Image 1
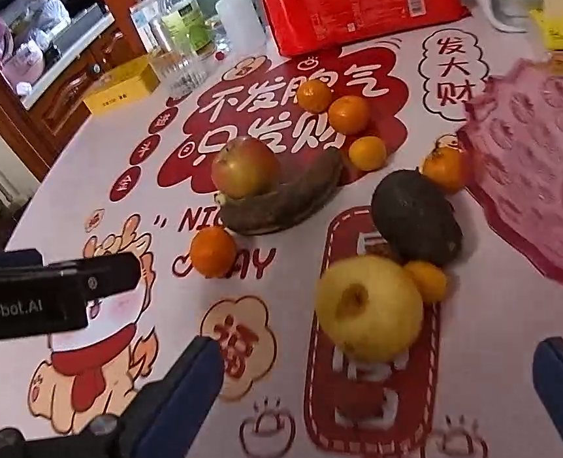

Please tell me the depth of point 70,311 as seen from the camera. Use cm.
13.5 cm
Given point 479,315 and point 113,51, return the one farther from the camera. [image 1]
Point 113,51
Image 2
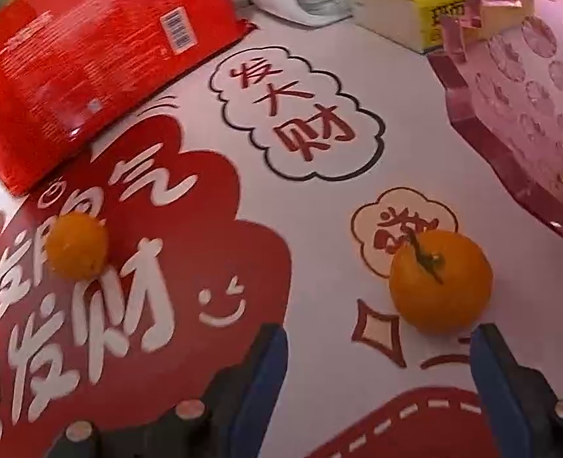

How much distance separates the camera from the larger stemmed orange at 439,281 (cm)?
12.5 cm
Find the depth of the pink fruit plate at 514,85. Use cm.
17.3 cm
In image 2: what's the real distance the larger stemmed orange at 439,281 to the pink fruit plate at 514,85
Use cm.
12.5 cm
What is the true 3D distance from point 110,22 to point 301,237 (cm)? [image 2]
26.2 cm
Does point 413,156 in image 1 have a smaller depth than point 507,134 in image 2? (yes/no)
No
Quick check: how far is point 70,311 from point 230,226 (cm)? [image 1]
25.2 cm
